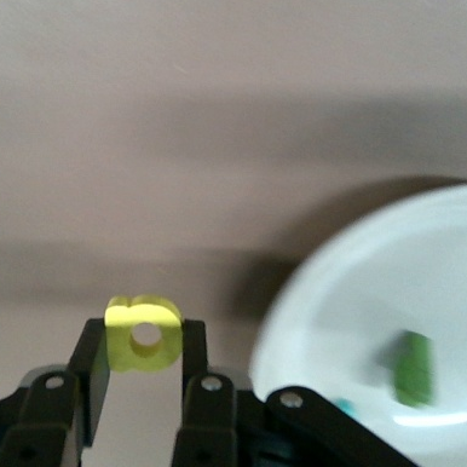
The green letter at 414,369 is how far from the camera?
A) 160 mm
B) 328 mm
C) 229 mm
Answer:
C) 229 mm
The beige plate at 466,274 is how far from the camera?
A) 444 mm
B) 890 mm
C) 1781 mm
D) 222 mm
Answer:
D) 222 mm
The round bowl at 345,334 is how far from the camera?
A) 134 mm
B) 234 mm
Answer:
B) 234 mm
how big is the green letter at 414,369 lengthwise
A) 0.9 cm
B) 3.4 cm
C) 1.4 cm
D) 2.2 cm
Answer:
B) 3.4 cm
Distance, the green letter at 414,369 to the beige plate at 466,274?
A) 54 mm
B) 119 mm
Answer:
A) 54 mm
